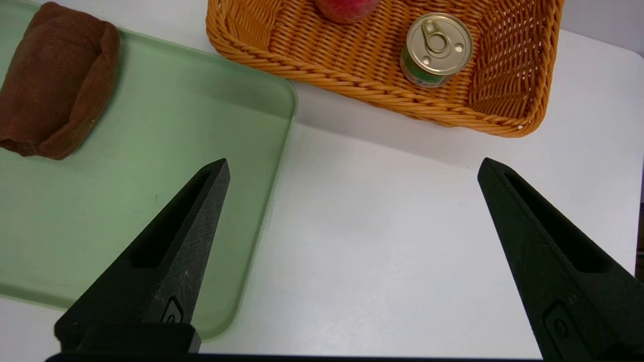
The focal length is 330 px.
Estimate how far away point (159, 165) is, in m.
0.32
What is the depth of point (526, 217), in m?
0.08
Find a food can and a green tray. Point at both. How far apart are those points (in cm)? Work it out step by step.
Food can: at (436, 51), depth ≈ 31.6 cm
Green tray: at (199, 109), depth ≈ 33.2 cm
Offset in the image plane ≈ 24.2 cm
Depth offset = 33.2 - 31.6 = 1.6 cm
Total distance = sqrt(offset in the image plane^2 + depth offset^2) = sqrt(24.2^2 + 1.6^2) = 24.3 cm
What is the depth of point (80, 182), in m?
0.31
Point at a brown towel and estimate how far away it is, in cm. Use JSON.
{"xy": [61, 73], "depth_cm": 26.7}
